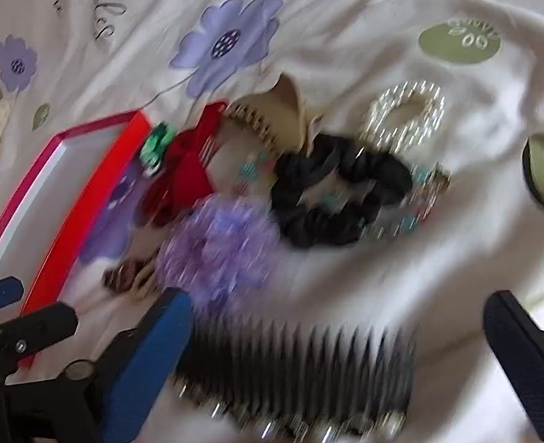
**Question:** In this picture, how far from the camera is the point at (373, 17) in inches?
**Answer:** 12.1 in

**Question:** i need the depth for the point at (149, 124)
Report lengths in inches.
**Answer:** 15.4 in

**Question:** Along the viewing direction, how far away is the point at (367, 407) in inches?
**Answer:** 5.2 in

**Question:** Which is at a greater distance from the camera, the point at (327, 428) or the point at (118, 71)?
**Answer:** the point at (118, 71)

